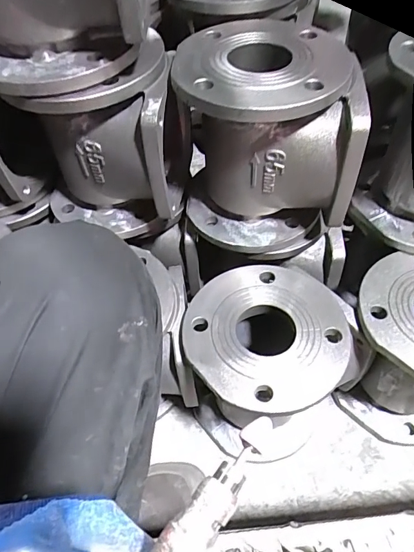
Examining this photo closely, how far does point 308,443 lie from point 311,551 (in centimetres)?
24.2

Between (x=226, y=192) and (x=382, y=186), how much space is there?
7.96 inches

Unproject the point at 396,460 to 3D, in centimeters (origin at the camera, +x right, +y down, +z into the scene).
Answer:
(24.9, 24.3, 56.1)

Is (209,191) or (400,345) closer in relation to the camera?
(400,345)

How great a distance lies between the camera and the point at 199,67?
1.342 ft

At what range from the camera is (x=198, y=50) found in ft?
1.428

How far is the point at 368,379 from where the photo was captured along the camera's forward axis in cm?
55.7

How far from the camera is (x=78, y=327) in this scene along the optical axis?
0.221 m

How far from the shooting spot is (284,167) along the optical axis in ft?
1.448

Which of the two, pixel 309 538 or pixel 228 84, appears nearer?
pixel 309 538

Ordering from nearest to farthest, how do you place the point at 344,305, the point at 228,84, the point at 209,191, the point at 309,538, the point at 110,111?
the point at 309,538 < the point at 228,84 < the point at 110,111 < the point at 344,305 < the point at 209,191

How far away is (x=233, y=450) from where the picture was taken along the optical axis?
0.570 m

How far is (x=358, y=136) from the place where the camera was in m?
0.395

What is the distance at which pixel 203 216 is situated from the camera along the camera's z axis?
544 millimetres

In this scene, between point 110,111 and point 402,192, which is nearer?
point 110,111

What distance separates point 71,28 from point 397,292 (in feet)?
1.393

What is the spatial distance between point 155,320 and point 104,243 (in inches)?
2.22

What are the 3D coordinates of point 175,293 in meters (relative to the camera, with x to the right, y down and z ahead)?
(-0.038, 0.021, 0.514)

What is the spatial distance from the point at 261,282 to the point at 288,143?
163 mm

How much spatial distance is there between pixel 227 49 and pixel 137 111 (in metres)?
0.110

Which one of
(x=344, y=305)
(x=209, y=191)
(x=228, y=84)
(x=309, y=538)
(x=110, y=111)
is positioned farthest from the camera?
(x=209, y=191)

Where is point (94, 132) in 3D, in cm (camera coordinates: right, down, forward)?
(-12.0, -15.2, 45.3)

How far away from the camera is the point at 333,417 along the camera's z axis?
1.944ft
